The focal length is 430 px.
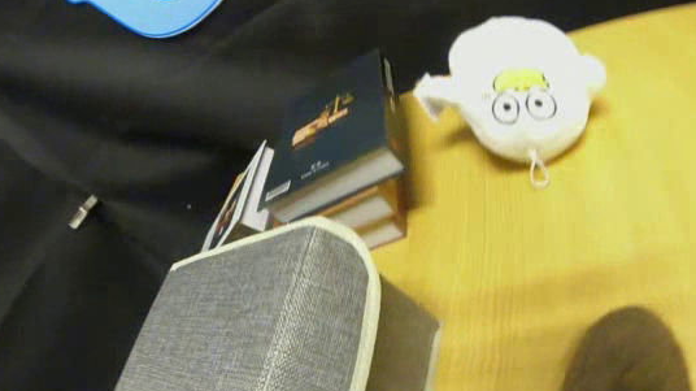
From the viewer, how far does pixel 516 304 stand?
1.053 ft

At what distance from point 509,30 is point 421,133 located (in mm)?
224

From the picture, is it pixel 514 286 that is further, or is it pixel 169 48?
pixel 169 48

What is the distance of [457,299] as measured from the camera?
0.361 m

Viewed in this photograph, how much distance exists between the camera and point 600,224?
0.322 m

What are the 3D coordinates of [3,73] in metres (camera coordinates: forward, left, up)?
(0.752, 0.812, 0.401)

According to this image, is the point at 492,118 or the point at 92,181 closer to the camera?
the point at 492,118

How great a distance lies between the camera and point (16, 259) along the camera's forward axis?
784 millimetres

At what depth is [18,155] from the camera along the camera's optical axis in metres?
0.886

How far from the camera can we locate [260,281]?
0.800 feet

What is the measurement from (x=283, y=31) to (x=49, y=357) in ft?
3.098

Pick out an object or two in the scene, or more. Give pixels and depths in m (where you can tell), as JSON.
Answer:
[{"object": "wooden table", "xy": [686, 163]}, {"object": "white plush toy", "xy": [518, 91], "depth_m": 0.365}]

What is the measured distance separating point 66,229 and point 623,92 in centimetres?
117.0

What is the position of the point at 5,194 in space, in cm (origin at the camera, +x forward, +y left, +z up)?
(82.4, 84.8, 5.1)

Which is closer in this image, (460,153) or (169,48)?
(460,153)

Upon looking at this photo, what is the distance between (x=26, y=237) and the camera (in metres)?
0.826

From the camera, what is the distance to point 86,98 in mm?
818

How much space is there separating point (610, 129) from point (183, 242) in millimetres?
1013
